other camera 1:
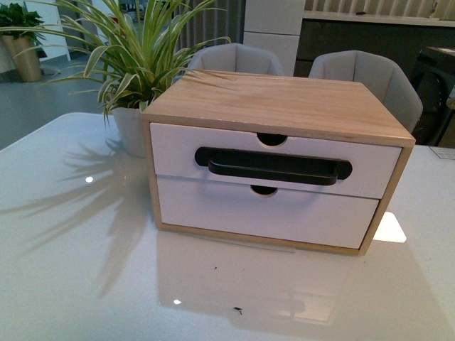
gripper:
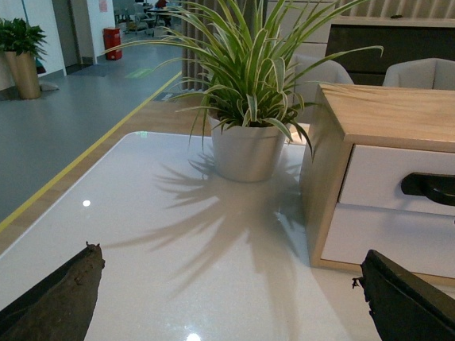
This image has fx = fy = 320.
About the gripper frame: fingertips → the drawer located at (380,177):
33.9 centimetres
